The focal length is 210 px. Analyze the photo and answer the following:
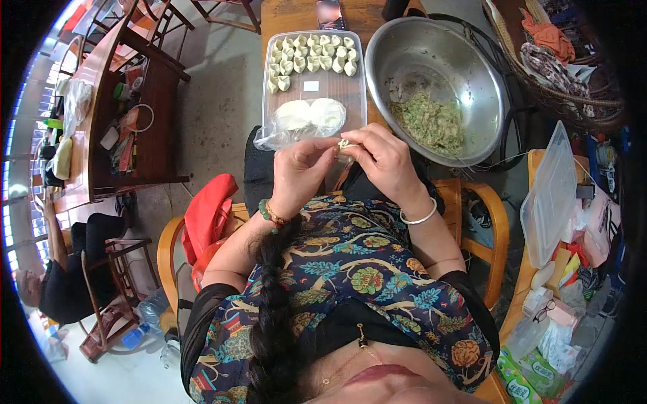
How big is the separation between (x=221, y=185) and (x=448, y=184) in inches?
32.74

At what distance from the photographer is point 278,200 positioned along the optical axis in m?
0.278

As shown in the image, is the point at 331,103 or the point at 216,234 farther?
the point at 216,234

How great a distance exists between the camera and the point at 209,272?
0.326 meters

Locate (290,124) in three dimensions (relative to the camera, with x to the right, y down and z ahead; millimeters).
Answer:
(-72, -173, 458)

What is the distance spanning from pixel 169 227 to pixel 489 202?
1044 mm

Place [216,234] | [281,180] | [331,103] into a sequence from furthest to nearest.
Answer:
[216,234]
[331,103]
[281,180]

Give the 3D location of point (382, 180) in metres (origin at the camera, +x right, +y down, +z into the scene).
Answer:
(0.081, -0.025, 0.268)

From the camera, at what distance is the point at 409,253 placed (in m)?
0.279

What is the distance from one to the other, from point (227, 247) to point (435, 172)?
109.9cm

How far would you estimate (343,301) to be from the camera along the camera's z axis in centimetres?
20.2

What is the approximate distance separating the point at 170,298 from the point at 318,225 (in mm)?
592

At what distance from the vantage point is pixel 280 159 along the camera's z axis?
25.9 centimetres

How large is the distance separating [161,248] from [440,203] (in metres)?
0.925

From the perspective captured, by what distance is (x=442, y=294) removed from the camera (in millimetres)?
205

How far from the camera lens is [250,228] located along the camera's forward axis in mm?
306

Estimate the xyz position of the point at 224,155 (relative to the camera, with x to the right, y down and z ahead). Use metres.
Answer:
(-0.537, -0.237, 1.042)

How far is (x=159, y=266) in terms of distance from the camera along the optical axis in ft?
1.633

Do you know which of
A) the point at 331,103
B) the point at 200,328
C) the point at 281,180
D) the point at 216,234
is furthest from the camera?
the point at 216,234

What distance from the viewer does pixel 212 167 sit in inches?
41.51

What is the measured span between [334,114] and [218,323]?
0.413 meters
